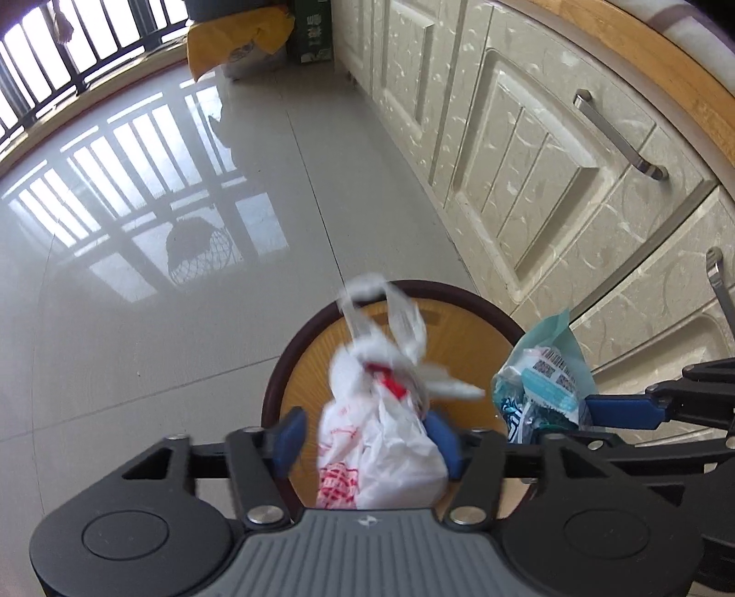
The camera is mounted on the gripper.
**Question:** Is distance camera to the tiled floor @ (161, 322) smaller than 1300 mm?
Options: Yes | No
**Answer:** Yes

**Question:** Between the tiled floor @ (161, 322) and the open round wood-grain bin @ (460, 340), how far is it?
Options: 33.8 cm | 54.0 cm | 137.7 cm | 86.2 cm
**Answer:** 54.0 cm

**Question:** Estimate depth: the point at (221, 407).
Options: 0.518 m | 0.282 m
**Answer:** 0.518 m

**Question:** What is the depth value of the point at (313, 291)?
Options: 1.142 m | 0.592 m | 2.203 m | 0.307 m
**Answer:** 0.592 m

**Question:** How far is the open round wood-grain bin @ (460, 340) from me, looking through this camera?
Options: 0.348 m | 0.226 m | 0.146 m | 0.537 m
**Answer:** 0.348 m

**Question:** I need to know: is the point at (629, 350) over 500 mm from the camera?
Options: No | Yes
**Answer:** No

